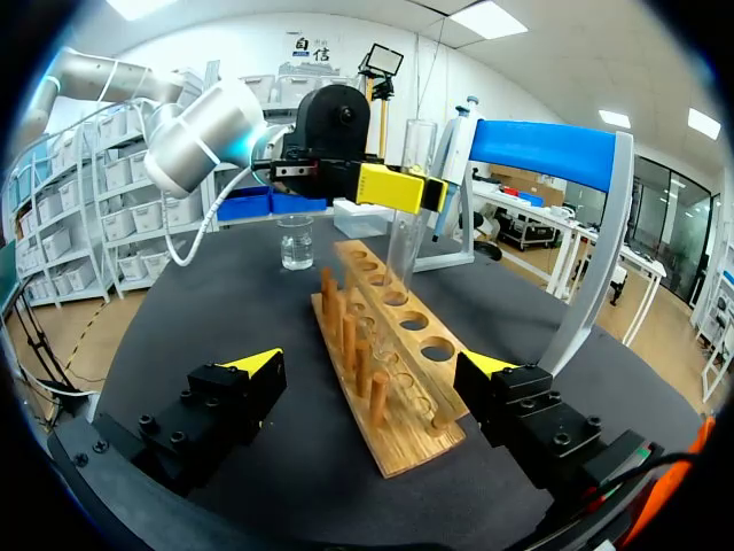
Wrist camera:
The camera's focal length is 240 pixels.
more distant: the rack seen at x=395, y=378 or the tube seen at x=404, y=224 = rack
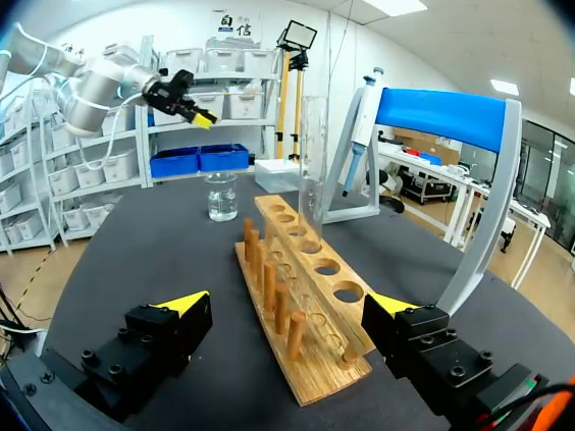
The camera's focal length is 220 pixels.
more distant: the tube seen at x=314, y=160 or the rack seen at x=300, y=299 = rack
